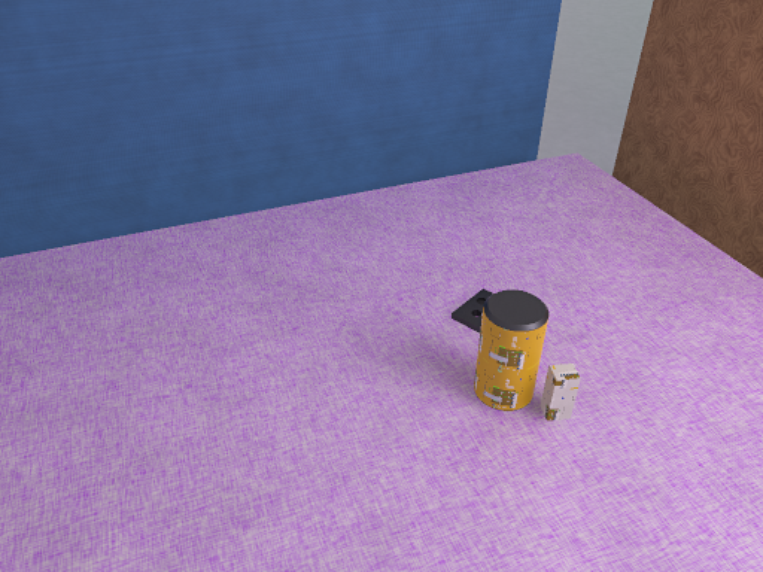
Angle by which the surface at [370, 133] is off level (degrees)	90
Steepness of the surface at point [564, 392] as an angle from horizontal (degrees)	90
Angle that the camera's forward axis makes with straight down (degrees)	53
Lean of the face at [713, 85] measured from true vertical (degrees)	0
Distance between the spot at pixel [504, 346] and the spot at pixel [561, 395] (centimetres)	9
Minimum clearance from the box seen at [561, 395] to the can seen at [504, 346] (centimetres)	1
